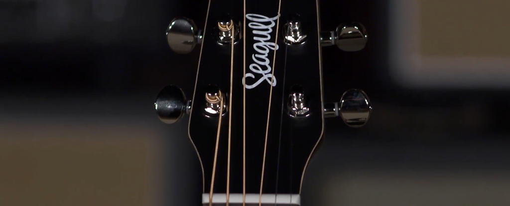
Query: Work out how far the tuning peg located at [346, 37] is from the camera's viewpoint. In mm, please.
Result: 329
